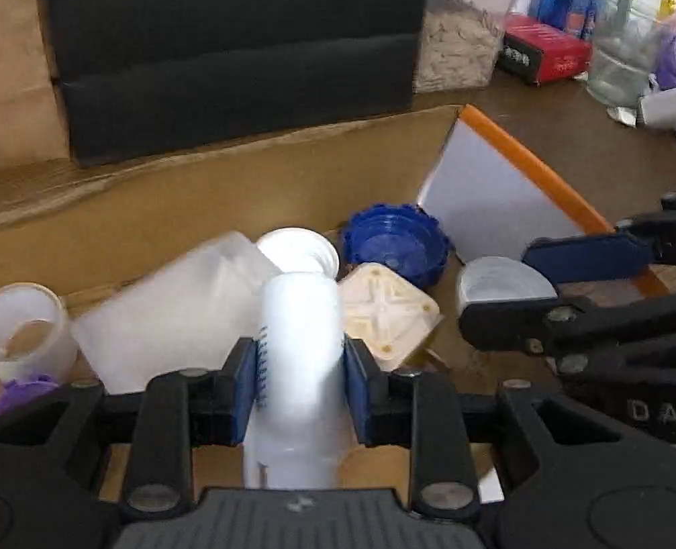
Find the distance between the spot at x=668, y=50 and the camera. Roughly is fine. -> 0.39 m
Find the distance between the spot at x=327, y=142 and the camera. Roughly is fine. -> 0.23 m
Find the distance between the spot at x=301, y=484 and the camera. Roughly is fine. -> 0.12 m
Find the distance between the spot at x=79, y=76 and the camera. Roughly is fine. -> 0.25 m
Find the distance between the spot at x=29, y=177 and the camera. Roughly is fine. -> 0.28 m
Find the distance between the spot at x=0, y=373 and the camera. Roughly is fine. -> 0.17 m
